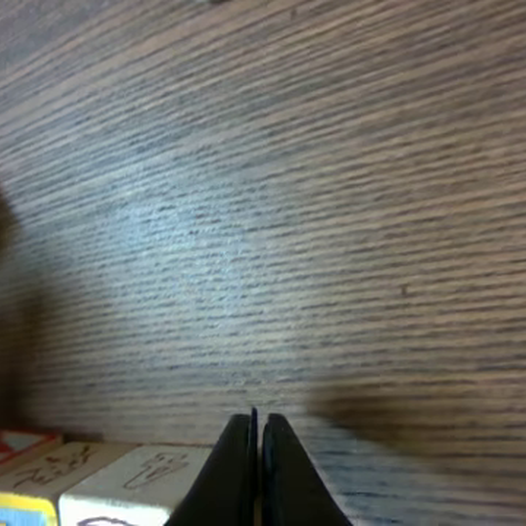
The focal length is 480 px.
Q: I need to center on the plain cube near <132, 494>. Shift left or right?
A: Left.
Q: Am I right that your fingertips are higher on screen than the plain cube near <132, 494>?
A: Yes.
